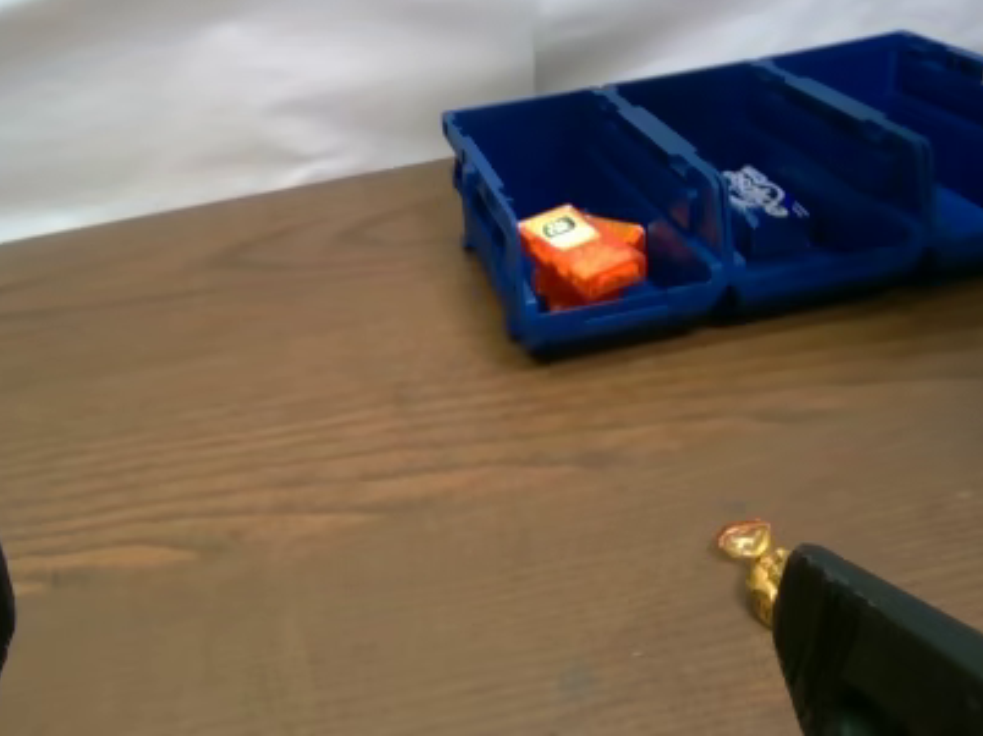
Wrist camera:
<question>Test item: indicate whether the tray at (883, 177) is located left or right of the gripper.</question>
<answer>Hmm, right.</answer>
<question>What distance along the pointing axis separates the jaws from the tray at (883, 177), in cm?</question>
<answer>31.8 centimetres.</answer>
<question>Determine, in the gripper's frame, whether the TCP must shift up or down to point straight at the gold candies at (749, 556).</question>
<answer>It's down in the gripper's frame.</answer>
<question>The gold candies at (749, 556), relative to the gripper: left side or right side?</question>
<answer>I'd say right.</answer>
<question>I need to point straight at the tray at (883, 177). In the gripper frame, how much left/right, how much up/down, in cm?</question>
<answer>You'd move 22.9 centimetres to the right and 4.6 centimetres down.</answer>
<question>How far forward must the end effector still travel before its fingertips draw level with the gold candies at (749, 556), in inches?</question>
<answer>That'd be 5.8 inches.</answer>
